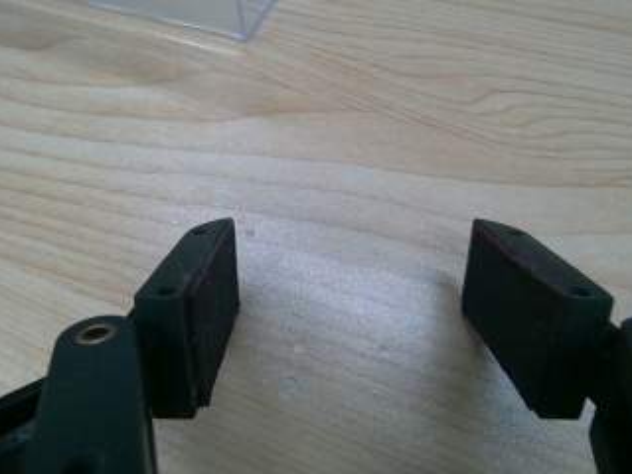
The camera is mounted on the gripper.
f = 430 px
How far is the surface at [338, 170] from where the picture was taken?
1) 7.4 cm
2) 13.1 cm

2

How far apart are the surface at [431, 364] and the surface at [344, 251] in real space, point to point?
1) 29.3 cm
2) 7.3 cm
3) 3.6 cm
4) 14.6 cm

3

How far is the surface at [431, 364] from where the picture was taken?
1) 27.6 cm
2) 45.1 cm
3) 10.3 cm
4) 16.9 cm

3

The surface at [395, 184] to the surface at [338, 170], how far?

1.8 cm

